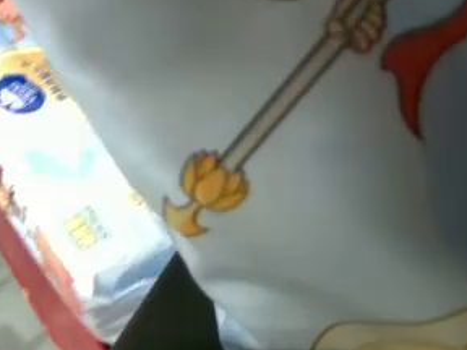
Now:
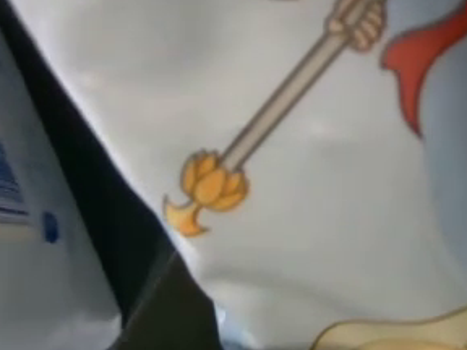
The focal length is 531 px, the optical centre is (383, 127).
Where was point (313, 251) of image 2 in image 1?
moved
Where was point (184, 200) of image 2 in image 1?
on the gripper
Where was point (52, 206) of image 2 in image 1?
hidden
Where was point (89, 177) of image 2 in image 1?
hidden
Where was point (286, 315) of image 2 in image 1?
moved
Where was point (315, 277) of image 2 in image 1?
moved
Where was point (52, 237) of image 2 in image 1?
hidden
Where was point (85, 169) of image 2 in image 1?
hidden
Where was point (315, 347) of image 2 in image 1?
moved
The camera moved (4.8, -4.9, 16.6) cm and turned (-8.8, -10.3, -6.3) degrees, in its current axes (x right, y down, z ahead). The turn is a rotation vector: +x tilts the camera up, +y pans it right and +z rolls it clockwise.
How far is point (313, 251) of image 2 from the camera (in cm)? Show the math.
Match in image 1: it moved, so can't triangulate
Estimated depth ≈ 6.0 cm
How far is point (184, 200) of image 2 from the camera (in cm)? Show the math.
Match in image 1: it moves with the camera, so can't triangulate
Estimated depth ≈ 5.7 cm
